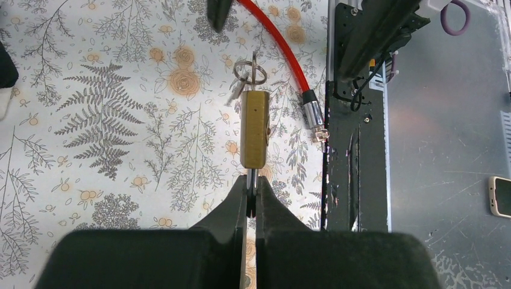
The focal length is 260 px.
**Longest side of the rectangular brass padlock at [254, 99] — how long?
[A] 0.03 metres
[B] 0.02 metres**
A

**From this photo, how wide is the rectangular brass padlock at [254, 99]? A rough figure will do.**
0.01 metres

